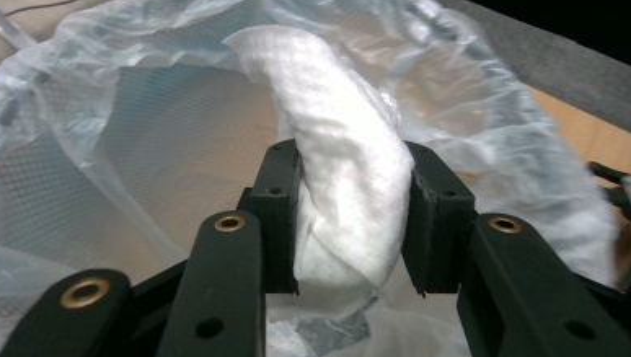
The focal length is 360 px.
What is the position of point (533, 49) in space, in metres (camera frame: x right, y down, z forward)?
(0.871, -0.514, 1.374)

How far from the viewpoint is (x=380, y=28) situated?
0.185m

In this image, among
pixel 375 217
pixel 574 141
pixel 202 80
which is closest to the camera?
pixel 375 217

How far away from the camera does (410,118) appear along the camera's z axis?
185mm

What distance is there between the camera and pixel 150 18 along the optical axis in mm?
183

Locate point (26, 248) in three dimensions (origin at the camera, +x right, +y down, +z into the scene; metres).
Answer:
(-0.123, 0.030, 0.153)

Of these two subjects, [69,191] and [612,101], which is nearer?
[69,191]

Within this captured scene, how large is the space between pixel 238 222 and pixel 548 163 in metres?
0.121

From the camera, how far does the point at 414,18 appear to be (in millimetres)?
177

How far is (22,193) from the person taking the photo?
153 mm

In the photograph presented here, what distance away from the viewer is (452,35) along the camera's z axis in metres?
0.169

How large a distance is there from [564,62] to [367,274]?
1653mm

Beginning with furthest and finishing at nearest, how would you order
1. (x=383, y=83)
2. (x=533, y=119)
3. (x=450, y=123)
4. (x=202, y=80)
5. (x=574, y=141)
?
1. (x=574, y=141)
2. (x=202, y=80)
3. (x=383, y=83)
4. (x=450, y=123)
5. (x=533, y=119)

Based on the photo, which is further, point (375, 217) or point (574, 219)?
point (574, 219)

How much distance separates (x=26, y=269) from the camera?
138 millimetres

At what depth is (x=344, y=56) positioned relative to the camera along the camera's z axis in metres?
0.197

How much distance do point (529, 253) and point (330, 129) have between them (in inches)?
2.04

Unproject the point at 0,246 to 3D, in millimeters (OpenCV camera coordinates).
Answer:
(-117, 25, 134)

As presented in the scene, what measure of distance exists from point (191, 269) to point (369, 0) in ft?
0.552

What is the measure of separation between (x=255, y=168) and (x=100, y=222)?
6.02 inches

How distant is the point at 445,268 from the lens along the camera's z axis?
0.082 m

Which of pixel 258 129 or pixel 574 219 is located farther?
pixel 258 129

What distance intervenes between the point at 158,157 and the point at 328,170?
7.66 inches
